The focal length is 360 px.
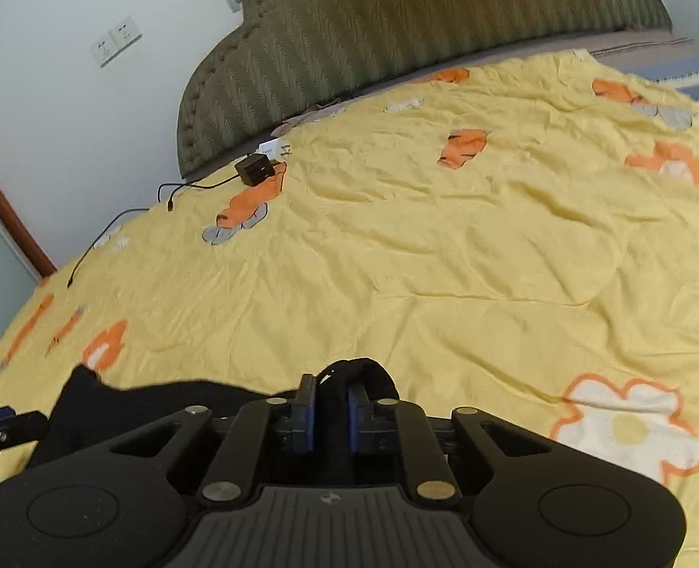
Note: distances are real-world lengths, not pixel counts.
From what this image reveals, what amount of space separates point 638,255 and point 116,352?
444 millimetres

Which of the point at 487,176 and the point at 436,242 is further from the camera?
the point at 487,176

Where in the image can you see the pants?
[362,369]

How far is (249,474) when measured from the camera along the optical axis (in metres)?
0.059

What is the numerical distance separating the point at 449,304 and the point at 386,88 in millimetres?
952

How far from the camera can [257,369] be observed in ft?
0.741

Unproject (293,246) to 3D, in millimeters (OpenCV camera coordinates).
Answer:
(-50, -33, 322)

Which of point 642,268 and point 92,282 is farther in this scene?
point 92,282

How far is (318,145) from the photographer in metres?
0.541

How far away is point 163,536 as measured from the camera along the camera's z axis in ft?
0.130

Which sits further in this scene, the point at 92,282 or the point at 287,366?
the point at 92,282

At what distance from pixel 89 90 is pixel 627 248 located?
134.9cm

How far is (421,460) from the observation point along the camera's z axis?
6.6 cm

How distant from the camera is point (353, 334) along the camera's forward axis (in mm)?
217

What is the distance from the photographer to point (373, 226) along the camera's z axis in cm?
29.6

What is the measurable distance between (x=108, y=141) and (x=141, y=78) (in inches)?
9.58

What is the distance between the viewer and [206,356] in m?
0.257

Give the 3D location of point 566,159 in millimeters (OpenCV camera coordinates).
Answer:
(190, -110, 265)
